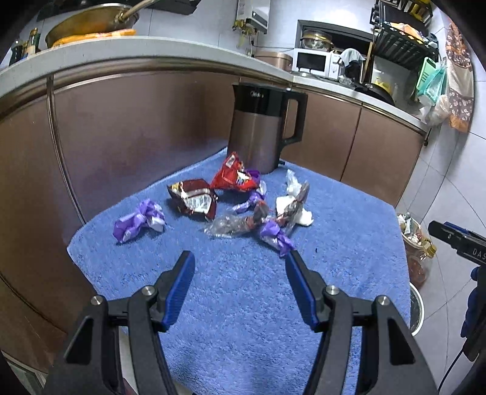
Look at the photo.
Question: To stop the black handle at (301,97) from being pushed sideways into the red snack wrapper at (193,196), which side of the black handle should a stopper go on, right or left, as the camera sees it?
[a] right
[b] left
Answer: b

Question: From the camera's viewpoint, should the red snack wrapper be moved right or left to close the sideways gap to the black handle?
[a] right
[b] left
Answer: a

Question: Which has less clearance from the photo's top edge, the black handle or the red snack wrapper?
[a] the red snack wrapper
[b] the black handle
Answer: b

